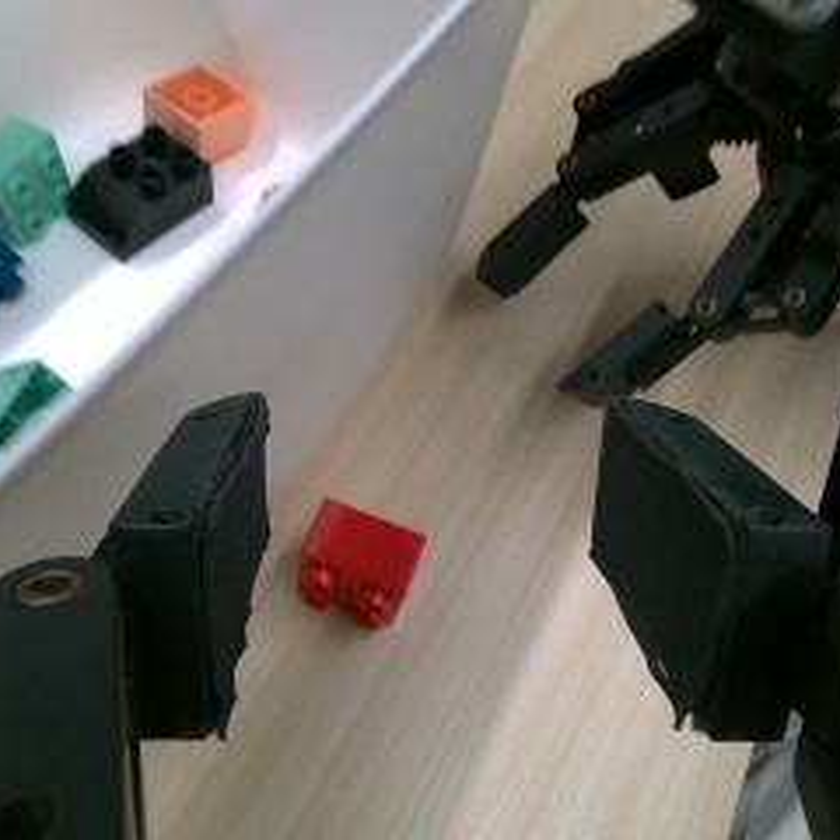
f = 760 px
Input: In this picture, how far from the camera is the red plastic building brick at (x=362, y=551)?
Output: roughly 21.1cm
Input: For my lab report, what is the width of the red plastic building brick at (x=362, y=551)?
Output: roughly 3.0cm
